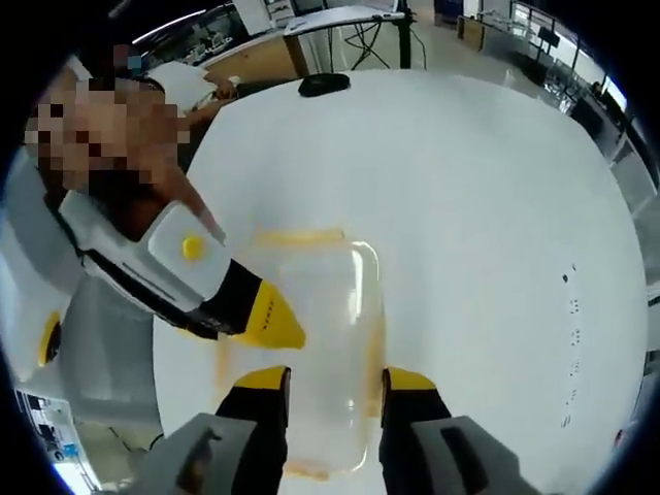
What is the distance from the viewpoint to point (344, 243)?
22.4cm

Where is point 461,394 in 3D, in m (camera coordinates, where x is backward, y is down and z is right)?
(-0.156, 0.128, 0.127)

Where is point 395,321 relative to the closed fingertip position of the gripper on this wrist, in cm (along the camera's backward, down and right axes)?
(-6.4, -0.1, 4.8)

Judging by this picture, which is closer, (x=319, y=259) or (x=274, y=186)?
(x=319, y=259)

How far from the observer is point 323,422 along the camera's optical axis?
0.173m

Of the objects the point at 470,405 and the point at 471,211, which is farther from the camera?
the point at 471,211

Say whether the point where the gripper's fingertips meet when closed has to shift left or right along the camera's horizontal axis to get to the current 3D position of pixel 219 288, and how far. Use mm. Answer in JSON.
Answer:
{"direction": "left", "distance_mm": 50}

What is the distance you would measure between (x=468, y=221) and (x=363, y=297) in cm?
14.7

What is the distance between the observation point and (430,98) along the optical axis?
0.914 ft

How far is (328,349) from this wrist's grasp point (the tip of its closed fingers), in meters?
0.074

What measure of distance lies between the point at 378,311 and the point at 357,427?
0.392ft

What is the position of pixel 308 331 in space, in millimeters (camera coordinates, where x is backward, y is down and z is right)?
(-203, 66, -22)

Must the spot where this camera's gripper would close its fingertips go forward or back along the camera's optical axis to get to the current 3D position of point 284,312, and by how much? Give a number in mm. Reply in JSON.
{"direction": "back", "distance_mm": 36}

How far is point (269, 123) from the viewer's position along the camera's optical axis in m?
0.320

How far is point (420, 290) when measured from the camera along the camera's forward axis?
196 millimetres

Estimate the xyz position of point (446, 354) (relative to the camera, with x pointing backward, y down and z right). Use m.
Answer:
(-0.173, 0.086, 0.109)

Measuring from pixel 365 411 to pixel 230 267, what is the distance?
18.4cm

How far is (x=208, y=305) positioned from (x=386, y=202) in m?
0.210

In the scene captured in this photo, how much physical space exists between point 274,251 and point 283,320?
0.512 ft

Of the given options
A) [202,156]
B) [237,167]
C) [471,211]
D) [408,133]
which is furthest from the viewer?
[202,156]

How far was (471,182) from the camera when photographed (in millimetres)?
218

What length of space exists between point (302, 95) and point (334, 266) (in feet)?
1.187

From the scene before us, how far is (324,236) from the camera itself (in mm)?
230

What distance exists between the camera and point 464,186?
0.716ft

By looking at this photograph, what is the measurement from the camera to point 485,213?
0.204 m

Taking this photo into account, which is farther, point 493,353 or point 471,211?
point 471,211

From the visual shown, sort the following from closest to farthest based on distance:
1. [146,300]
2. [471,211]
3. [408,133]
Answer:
[146,300], [471,211], [408,133]
